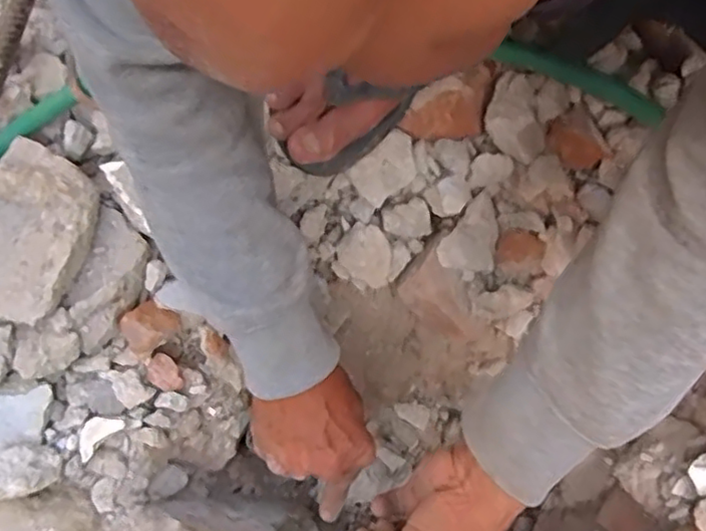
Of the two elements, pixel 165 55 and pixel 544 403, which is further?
pixel 544 403

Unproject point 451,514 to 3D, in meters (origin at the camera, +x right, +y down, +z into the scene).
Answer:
(0.066, 0.170, 0.447)

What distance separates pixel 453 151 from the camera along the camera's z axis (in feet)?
1.976

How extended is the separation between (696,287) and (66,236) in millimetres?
432

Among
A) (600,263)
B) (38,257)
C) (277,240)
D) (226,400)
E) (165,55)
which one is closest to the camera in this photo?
(165,55)

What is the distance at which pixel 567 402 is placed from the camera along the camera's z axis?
403 millimetres

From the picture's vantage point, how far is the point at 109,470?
19.92 inches

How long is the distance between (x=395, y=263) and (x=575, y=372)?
0.765 feet

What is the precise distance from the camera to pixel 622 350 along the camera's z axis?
1.279 ft

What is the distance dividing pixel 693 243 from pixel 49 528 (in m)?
0.474

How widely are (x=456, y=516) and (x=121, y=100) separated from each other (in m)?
0.339

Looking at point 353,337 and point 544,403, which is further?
point 353,337

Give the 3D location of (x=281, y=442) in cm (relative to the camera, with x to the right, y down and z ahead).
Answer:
(-5.7, 13.8, 50.2)

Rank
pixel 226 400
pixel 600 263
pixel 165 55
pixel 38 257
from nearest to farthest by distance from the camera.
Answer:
1. pixel 165 55
2. pixel 600 263
3. pixel 38 257
4. pixel 226 400

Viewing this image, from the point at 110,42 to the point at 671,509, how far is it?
54.8cm

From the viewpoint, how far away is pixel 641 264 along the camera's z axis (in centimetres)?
37.7

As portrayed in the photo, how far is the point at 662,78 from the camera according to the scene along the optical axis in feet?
1.948

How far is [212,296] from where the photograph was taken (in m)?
0.437

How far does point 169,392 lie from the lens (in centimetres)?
52.5

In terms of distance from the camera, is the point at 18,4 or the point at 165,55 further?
the point at 18,4

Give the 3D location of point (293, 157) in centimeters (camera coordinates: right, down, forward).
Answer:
(-5.1, -8.8, 53.8)

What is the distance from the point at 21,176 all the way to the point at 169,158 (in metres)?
0.195

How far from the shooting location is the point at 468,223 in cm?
58.5
